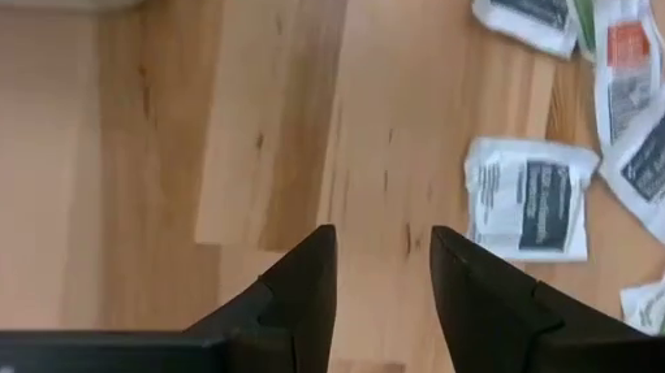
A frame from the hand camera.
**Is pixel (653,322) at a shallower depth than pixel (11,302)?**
No

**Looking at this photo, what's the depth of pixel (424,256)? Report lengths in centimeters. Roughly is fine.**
16 cm

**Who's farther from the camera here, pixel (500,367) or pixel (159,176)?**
Pixel (159,176)

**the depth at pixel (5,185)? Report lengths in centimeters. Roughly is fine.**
15 cm

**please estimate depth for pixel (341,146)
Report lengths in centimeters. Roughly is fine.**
16 cm

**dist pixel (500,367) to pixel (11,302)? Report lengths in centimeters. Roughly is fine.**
16 cm

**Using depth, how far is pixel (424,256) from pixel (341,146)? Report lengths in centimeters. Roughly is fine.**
5 cm

